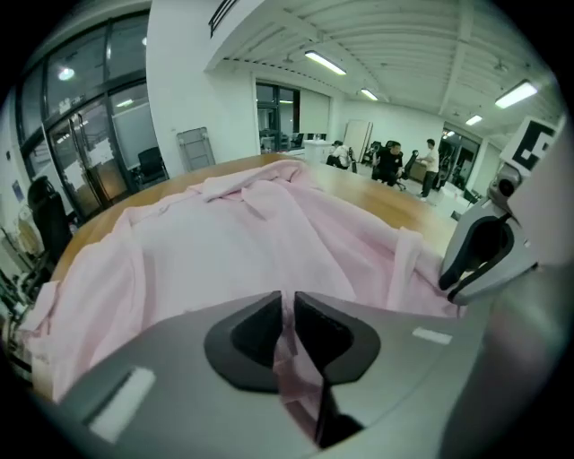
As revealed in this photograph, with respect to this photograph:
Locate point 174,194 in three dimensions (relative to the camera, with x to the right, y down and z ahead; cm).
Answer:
(-27.7, -8.1, 27.8)

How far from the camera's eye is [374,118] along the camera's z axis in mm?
3935

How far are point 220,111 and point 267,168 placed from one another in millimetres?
3505

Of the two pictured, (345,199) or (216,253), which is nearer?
(216,253)

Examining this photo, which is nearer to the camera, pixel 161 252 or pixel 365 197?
pixel 161 252

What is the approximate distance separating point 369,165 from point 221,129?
5.35 m

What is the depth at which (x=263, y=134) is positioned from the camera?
3559 millimetres

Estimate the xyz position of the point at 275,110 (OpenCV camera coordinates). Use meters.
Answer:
(-0.292, -3.566, 3.376)

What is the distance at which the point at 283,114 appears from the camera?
361.5 centimetres

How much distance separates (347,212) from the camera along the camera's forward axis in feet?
0.56

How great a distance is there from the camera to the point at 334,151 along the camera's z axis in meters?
3.38

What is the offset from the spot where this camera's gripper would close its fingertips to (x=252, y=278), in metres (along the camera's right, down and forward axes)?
(-0.043, 0.001, 0.025)

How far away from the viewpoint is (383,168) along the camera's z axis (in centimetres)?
235.1

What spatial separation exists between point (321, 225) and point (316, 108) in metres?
5.94

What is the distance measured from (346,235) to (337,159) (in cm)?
401.2

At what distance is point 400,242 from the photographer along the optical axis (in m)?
0.14

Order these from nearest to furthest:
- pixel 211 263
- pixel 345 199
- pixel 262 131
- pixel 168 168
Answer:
pixel 211 263 < pixel 345 199 < pixel 168 168 < pixel 262 131

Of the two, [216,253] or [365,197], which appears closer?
[216,253]

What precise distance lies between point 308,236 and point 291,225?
2.5cm

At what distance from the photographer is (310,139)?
4.72 m

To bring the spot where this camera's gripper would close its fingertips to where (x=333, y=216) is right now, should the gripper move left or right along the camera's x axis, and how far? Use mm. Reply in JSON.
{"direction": "right", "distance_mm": 57}

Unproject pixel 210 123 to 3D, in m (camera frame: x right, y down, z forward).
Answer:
(-1.645, -2.285, 2.307)

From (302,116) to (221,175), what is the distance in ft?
16.93

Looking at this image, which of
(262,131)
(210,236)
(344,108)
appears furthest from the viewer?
(344,108)

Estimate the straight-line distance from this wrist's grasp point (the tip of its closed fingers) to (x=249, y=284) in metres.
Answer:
0.05

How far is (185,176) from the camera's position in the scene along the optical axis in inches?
16.89
